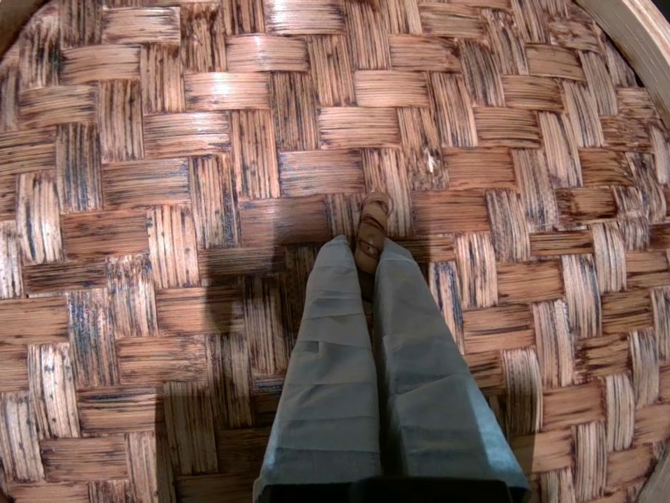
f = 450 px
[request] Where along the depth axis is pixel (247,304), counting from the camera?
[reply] 137 mm
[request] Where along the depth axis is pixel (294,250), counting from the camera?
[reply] 139 mm
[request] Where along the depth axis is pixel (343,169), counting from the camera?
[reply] 143 mm
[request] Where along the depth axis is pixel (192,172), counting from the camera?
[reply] 136 mm
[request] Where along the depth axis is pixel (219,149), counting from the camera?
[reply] 137 mm
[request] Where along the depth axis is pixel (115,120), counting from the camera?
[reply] 136 mm
